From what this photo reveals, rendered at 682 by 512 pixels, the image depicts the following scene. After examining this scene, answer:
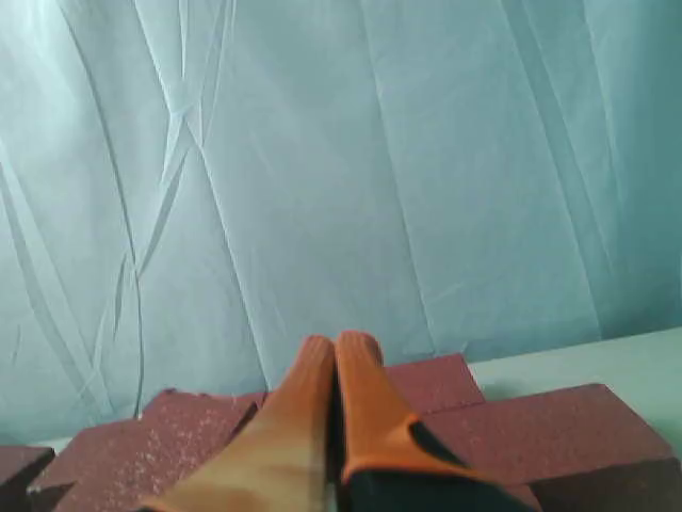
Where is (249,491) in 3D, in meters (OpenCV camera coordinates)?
(-0.010, 0.030, 0.062)

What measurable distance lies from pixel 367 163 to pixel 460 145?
4.79 inches

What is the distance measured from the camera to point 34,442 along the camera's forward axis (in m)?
0.81

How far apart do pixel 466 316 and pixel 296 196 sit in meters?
0.28

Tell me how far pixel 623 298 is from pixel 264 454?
2.401 ft

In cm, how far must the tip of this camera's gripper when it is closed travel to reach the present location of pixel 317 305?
61.4

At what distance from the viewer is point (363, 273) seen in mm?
715

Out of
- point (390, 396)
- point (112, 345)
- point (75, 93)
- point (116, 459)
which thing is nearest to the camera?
point (390, 396)

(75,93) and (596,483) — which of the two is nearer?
(596,483)

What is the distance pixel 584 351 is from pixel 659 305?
4.92 inches

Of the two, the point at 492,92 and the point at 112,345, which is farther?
the point at 112,345

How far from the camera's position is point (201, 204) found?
2.353 feet

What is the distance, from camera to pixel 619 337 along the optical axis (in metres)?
0.70

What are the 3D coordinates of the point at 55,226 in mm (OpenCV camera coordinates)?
(-397, -10, 743)

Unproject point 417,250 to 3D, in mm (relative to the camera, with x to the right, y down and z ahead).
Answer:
(105, 22, 703)

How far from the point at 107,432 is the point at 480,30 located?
0.64m

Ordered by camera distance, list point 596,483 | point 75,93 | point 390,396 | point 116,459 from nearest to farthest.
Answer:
point 390,396 → point 596,483 → point 116,459 → point 75,93

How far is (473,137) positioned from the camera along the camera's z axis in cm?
66.8

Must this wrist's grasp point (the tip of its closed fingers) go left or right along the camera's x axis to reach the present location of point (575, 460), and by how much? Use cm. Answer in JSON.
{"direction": "right", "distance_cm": 17.7}

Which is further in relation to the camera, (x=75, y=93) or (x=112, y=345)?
(x=112, y=345)

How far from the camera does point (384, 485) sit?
64mm

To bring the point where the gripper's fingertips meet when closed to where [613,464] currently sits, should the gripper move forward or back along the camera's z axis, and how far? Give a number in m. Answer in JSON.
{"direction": "forward", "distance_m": 0.263}

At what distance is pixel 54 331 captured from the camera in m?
0.77

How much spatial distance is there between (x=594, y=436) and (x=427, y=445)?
41.2 centimetres

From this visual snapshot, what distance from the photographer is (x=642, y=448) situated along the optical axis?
0.39 metres

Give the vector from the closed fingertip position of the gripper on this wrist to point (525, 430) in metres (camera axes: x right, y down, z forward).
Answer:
(0.157, 0.133, 0.324)

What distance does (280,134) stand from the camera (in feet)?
2.26
